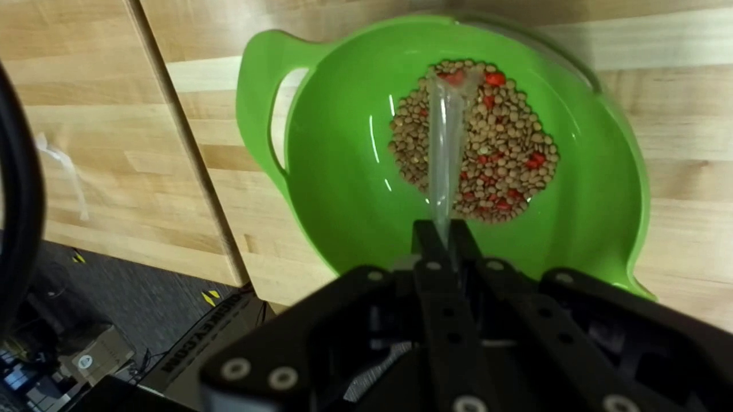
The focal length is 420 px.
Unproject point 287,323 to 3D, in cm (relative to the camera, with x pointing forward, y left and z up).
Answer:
(9.9, 1.9, -2.7)

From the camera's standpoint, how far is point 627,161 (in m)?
0.171

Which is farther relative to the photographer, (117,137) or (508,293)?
(117,137)

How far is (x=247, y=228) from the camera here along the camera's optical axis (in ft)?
1.455

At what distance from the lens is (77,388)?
3563 mm

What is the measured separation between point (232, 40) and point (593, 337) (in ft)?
1.043

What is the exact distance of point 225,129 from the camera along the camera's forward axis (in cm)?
38.3

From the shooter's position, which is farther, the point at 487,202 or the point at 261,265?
the point at 261,265

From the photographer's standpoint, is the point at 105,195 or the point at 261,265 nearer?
the point at 261,265

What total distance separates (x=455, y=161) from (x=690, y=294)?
22.7cm

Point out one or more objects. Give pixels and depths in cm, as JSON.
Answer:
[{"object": "straw", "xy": [443, 149], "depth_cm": 15.9}, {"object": "bowl", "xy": [343, 172], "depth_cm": 28.4}]

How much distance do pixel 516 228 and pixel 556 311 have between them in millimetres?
196

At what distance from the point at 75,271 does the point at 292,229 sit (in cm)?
331.3

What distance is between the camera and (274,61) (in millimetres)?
223

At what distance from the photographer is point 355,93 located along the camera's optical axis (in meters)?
0.255

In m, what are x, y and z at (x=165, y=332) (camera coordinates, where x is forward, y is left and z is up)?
(2.884, 1.379, -0.866)

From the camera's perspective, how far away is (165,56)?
36.7 cm

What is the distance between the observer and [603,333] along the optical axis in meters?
0.112
